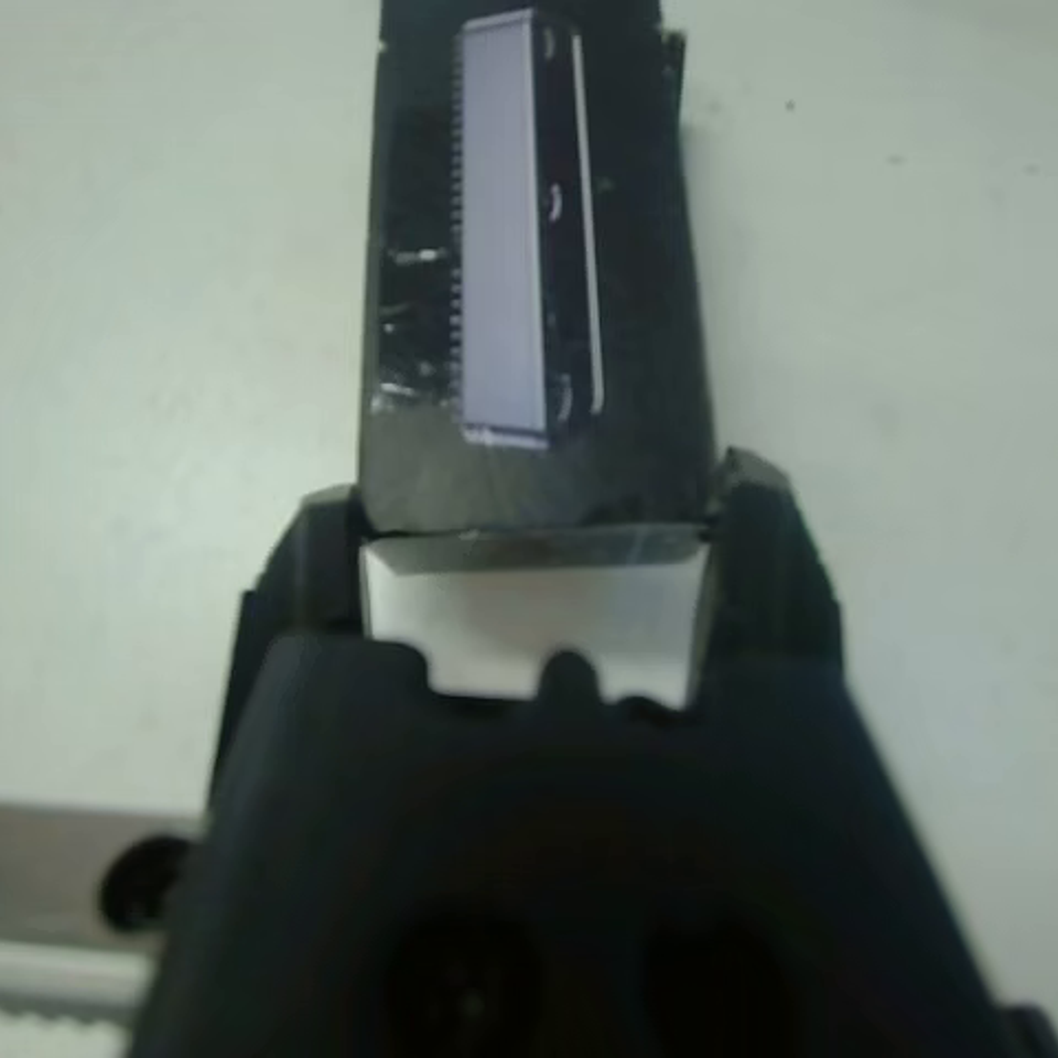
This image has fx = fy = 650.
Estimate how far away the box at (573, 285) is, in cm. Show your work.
Real size ≈ 5.3 cm
Opposite edges: (369, 285), (695, 285)
Size in the image = 695 - 369 = 326 px
Depth = focal length · real size / size in the image = 650 · 5.3 / 326 = 10.6 cm
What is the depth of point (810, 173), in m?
0.17
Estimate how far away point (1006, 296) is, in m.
0.16
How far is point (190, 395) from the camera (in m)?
0.15
